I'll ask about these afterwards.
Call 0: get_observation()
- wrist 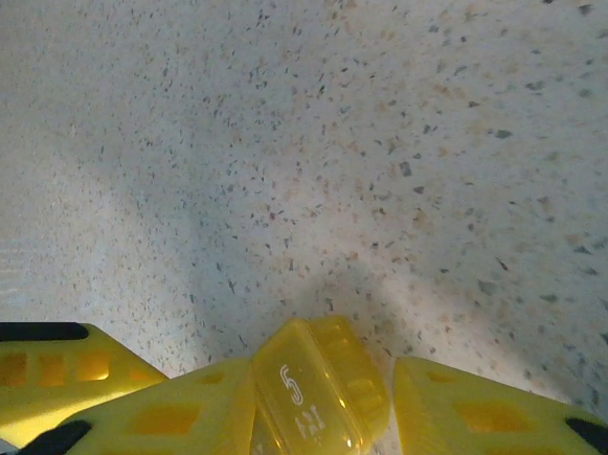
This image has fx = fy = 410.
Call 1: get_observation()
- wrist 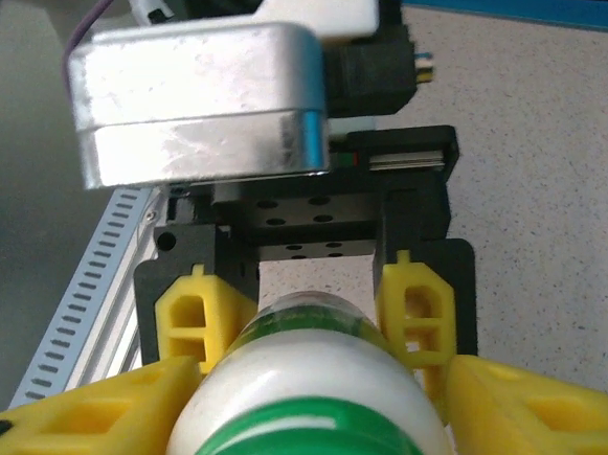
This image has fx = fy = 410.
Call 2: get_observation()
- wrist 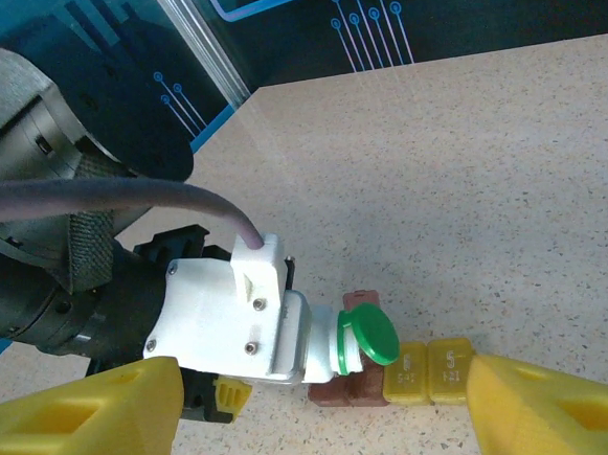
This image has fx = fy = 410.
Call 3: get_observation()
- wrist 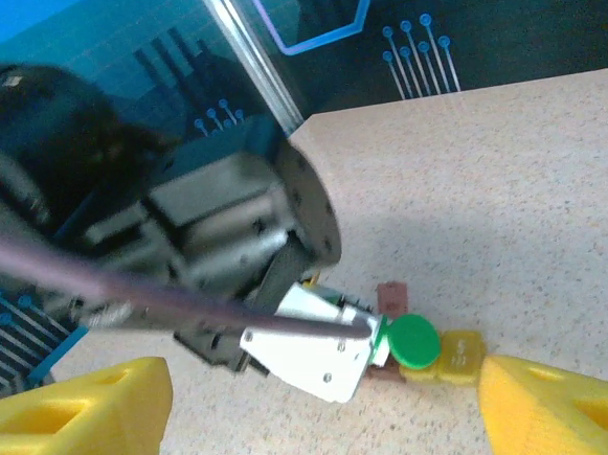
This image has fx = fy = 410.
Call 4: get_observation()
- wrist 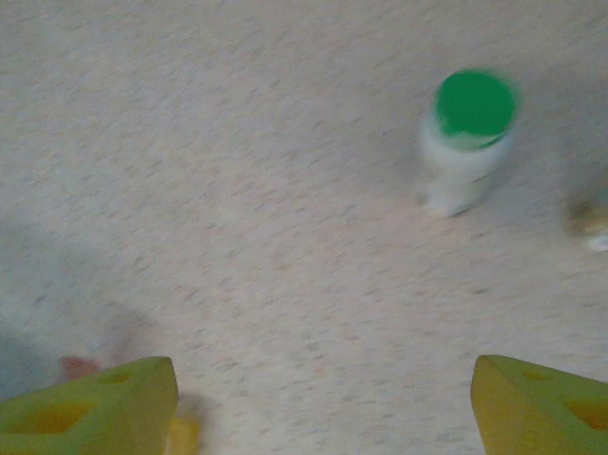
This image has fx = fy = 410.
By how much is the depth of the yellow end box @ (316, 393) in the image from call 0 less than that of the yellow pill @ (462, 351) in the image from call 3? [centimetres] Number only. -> 18.4
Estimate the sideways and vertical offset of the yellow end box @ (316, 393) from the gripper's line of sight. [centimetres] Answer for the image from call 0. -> left 0.2 and down 1.9
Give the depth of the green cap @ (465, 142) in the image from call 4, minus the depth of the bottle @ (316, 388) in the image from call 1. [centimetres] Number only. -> 14.5
